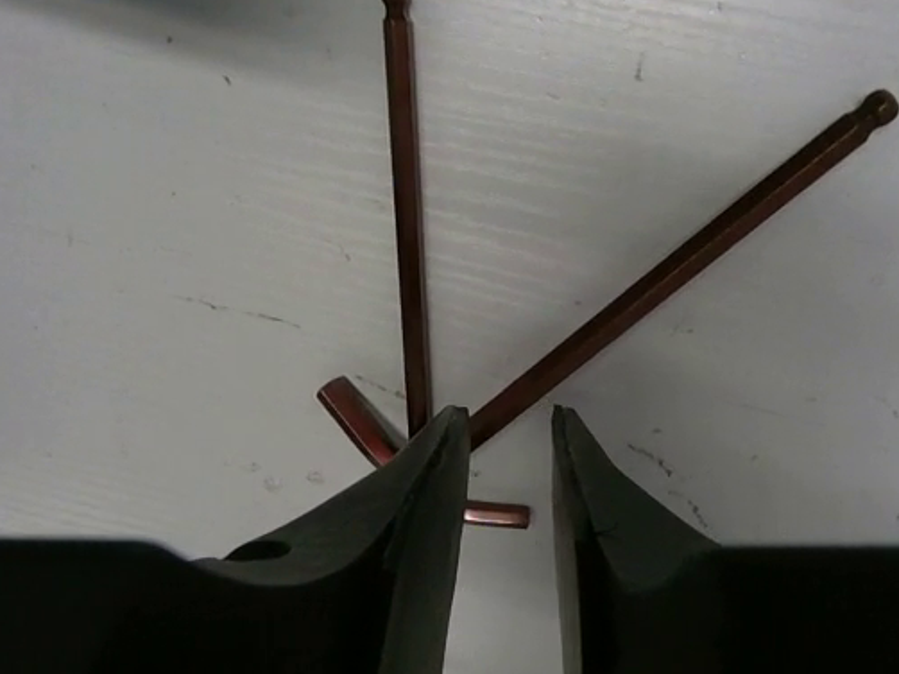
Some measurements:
The side-to-side move that centers the gripper on the brown hex key at 847,135 is 7.6 centimetres right.
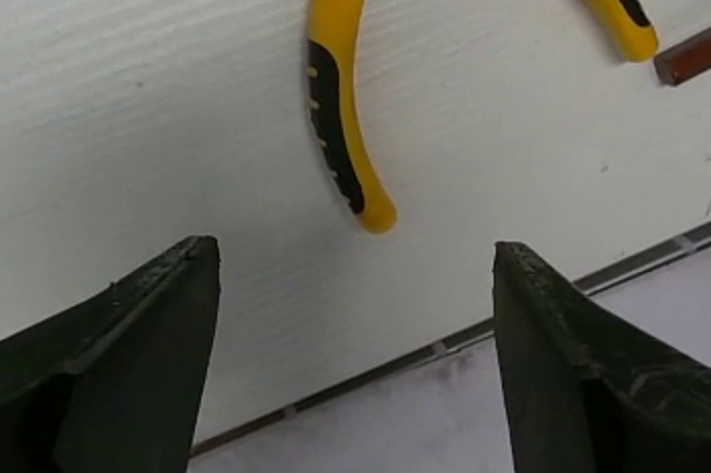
The side-to-side move that centers the gripper on the brown hex key is 10.7 centimetres right.
